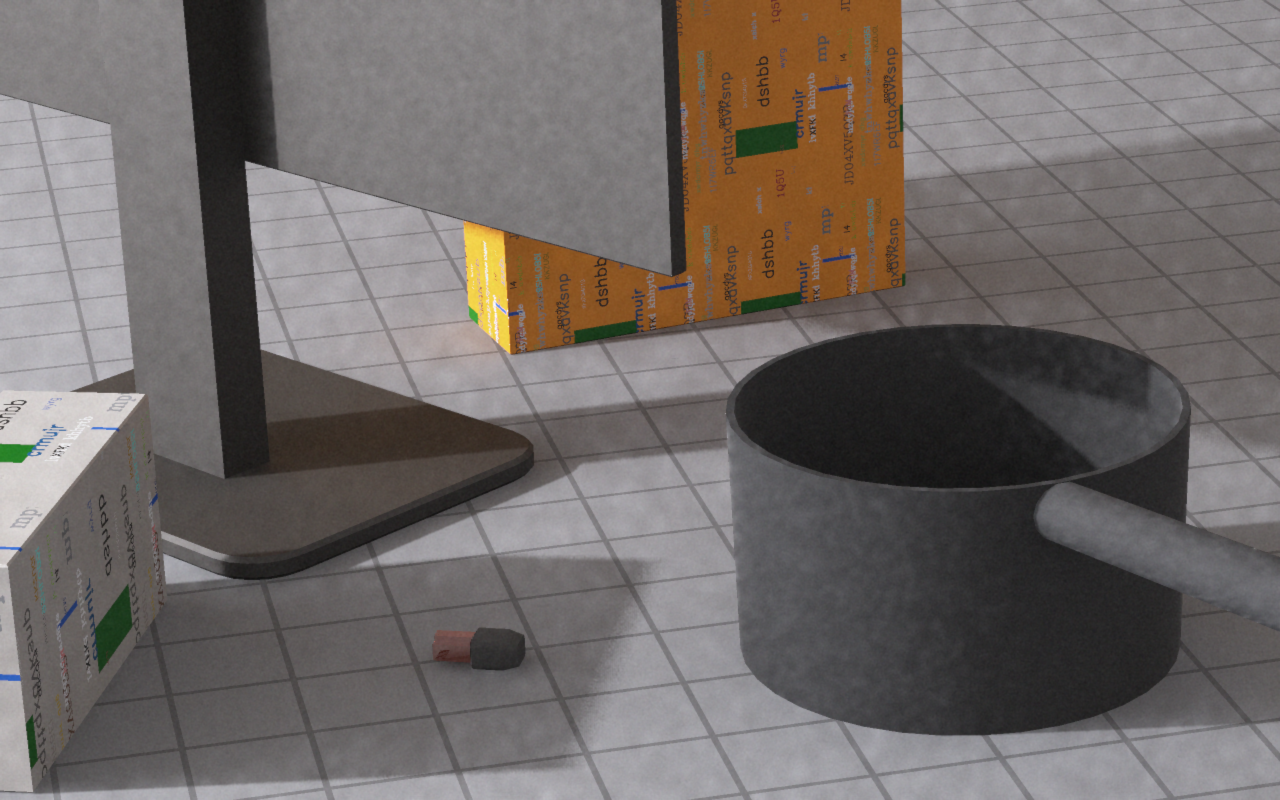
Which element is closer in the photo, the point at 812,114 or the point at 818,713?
the point at 818,713

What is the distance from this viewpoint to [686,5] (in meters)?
1.647

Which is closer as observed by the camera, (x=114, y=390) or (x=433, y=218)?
(x=114, y=390)

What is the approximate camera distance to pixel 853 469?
141.8 centimetres

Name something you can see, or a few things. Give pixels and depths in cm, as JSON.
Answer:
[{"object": "box", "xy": [70, 563], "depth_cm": 130.8}]

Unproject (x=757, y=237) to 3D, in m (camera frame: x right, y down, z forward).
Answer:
(0.055, -0.076, 1.699)

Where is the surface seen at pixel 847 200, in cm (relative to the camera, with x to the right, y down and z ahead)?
(9.8, -9.4, 171.1)

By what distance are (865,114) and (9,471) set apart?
20.83 inches

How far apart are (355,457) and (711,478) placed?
0.496ft

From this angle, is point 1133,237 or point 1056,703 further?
point 1133,237

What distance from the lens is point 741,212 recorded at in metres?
1.692

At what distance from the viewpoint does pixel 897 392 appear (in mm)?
1414

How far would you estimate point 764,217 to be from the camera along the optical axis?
169.7 centimetres

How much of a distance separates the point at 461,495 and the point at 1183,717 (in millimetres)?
348

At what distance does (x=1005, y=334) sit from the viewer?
140.4cm

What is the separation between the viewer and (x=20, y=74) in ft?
5.188

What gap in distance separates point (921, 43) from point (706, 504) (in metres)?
0.706

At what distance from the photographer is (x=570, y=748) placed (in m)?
1.291
